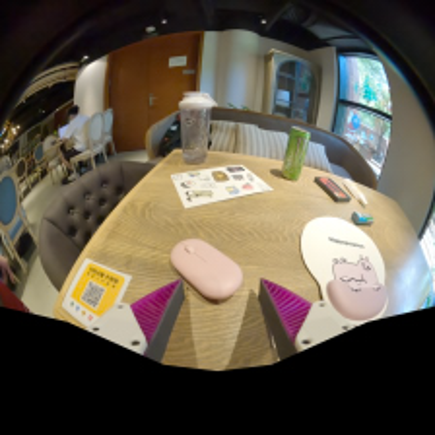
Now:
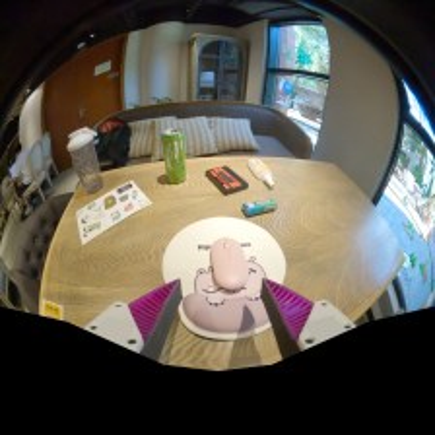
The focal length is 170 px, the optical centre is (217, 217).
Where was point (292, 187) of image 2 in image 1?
[376, 211]
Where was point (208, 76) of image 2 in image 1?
[284, 95]
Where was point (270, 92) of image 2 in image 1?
[340, 123]
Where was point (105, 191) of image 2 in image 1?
[210, 166]
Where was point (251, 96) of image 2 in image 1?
[322, 123]
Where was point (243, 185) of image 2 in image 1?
[347, 198]
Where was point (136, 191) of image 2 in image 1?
[251, 175]
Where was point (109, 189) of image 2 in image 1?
[215, 165]
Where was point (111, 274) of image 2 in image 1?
[236, 248]
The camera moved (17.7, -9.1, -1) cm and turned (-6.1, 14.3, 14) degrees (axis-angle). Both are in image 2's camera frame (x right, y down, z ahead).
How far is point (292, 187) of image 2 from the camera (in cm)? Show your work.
Match in image 1: (376, 211)
Lens distortion: too large to triangulate
Estimated depth: about 50.2 cm
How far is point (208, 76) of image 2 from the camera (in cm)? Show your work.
Match in image 1: (284, 95)
Lens distortion: too large to triangulate
Estimated depth: about 186.0 cm
